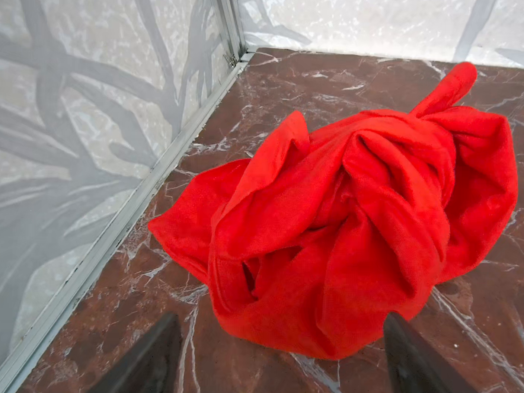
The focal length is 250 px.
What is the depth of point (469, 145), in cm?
20.6
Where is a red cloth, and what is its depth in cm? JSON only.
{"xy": [319, 234], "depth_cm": 17.9}
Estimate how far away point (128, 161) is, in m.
0.341
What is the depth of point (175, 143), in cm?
40.6
